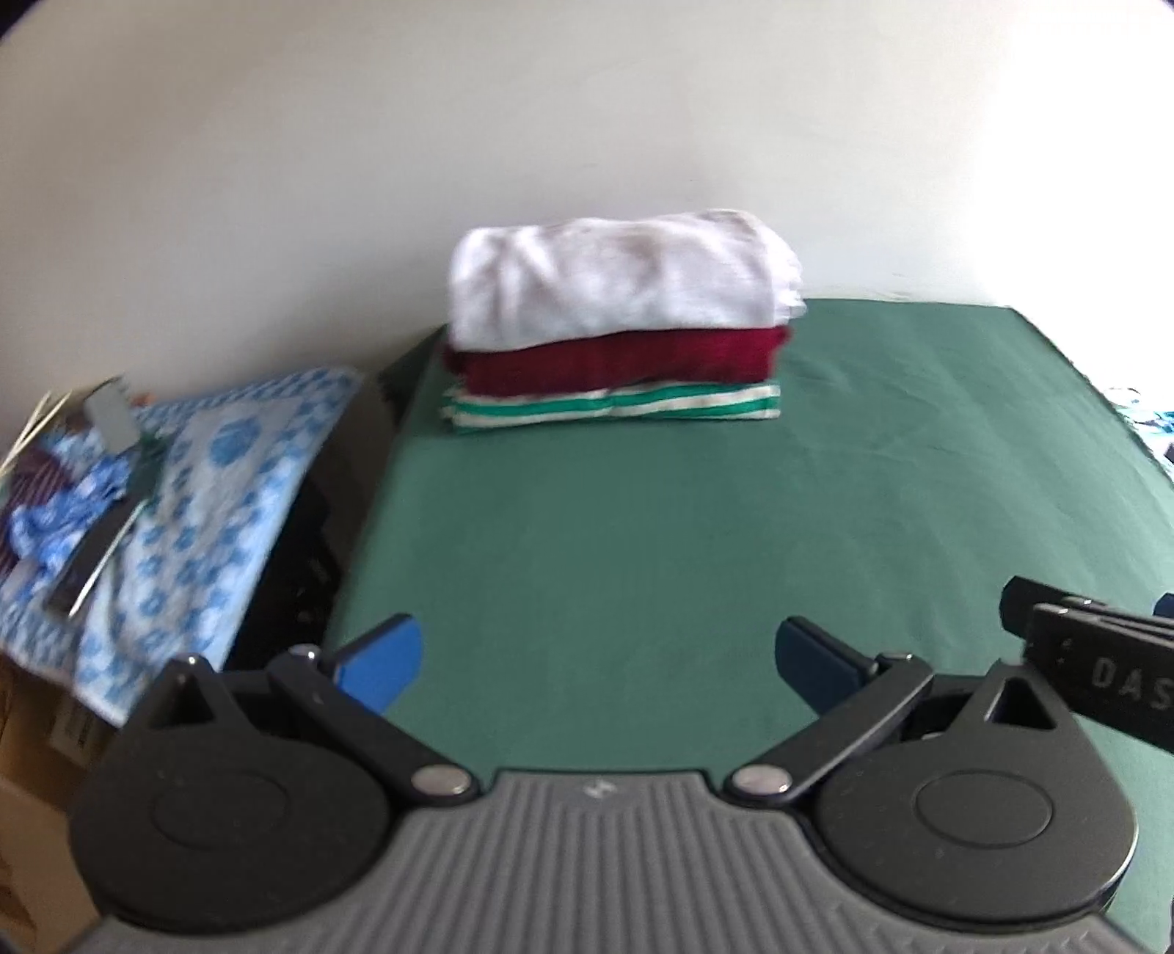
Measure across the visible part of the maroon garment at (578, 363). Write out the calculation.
Physical span ≈ 25.6 cm
Opposite edges: (451, 370), (773, 353)
Span in pixels = √((773 − 451)² + (370 − 353)²) = 322 px
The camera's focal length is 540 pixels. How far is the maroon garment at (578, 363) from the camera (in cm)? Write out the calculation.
Distance from the camera = focal length × physical span ÷ span in pixels = 540 × 25.6 ÷ 322 = 42.9 cm
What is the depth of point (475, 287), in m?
0.375
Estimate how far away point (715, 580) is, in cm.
32.8
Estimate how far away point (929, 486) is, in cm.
36.7
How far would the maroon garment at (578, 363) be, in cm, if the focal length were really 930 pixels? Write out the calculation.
Distance from the camera = focal length × physical span ÷ span in pixels = 930 × 25.6 ÷ 322 = 73.9 cm
